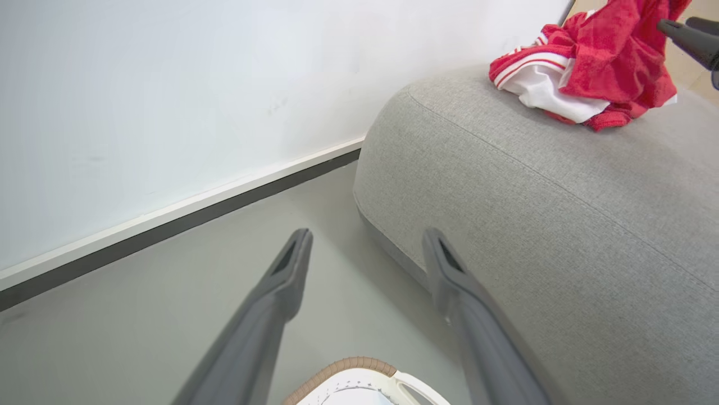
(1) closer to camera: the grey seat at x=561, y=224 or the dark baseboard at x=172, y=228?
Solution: the grey seat
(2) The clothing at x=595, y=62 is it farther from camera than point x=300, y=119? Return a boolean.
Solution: false
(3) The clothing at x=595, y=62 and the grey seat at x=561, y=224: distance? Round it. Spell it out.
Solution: nineteen centimetres
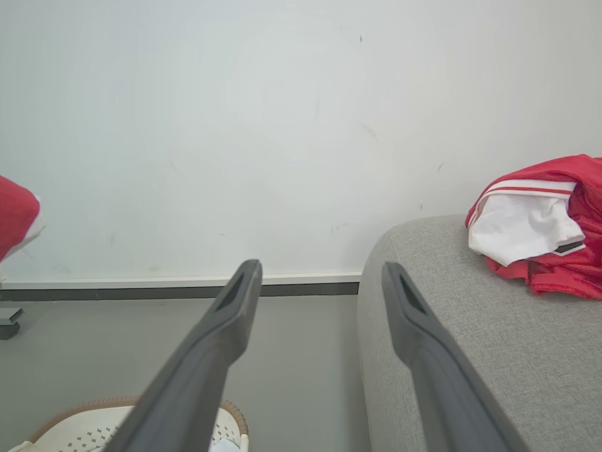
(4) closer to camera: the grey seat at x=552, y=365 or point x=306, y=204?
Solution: the grey seat at x=552, y=365
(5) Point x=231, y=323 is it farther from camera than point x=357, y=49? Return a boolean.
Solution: false
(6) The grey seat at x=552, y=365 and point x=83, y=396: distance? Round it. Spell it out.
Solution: seventy-nine centimetres
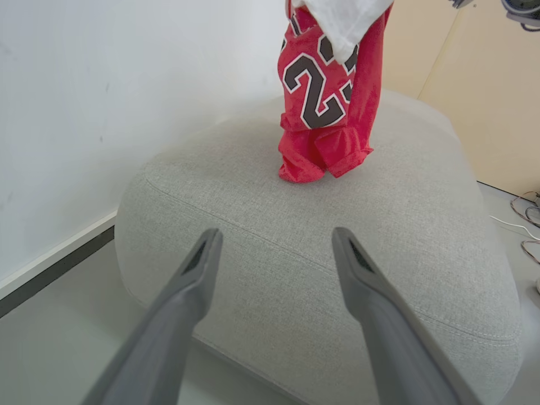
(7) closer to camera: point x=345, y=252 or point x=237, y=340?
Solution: point x=345, y=252
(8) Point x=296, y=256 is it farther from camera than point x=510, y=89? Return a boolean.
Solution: false
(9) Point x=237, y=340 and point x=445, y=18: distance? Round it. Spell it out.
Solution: one hundred fifty-three centimetres
